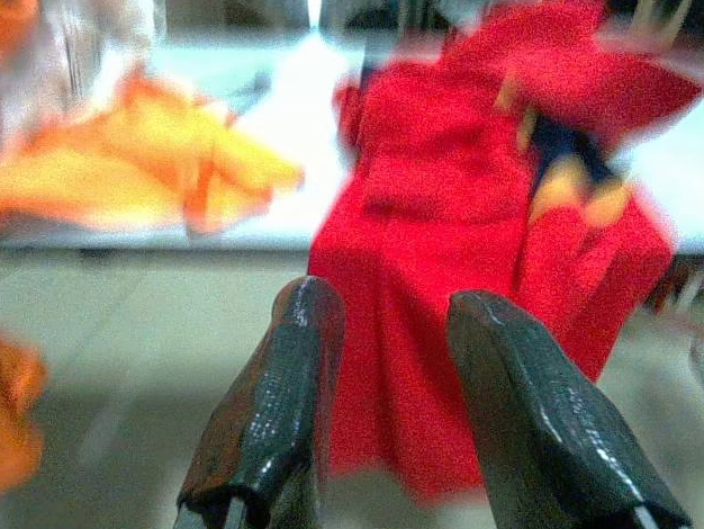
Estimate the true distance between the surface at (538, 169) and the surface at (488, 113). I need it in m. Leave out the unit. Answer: 0.06
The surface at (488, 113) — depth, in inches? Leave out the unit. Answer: 13
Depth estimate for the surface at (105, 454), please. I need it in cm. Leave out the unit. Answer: 87
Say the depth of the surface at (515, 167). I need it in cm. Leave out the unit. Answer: 29
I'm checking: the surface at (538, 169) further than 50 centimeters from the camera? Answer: No.
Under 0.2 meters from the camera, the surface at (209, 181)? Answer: No.
